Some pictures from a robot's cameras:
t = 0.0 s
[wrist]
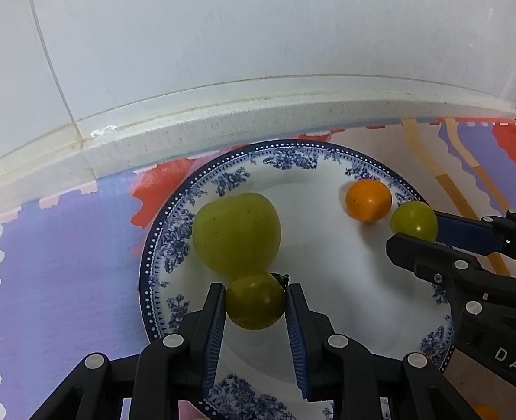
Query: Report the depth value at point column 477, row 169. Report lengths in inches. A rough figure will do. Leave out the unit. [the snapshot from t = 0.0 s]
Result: 10
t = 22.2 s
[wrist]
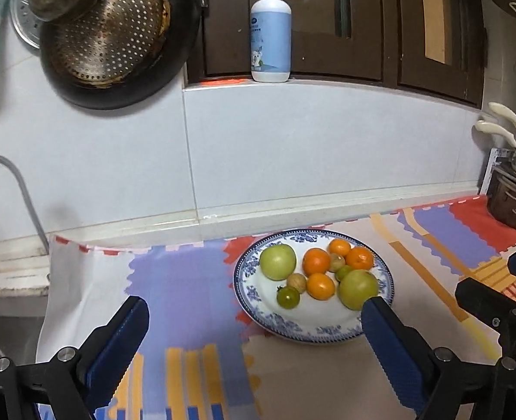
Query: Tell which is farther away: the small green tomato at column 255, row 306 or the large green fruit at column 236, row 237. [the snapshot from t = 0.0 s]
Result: large green fruit
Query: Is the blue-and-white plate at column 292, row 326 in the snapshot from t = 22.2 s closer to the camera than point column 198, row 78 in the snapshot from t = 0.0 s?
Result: no
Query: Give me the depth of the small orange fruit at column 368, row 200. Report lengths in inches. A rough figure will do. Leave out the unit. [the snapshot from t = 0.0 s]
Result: 7
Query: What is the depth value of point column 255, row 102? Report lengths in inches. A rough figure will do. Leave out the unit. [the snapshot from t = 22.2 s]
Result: 14
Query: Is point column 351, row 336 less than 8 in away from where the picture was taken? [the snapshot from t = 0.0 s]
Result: yes
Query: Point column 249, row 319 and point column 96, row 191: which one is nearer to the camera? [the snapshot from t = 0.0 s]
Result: point column 249, row 319
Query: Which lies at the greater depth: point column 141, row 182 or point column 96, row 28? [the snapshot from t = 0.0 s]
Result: point column 141, row 182
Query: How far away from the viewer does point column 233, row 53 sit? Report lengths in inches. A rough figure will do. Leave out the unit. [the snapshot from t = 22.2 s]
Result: 15
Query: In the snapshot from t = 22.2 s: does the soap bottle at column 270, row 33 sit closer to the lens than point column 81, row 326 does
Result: no
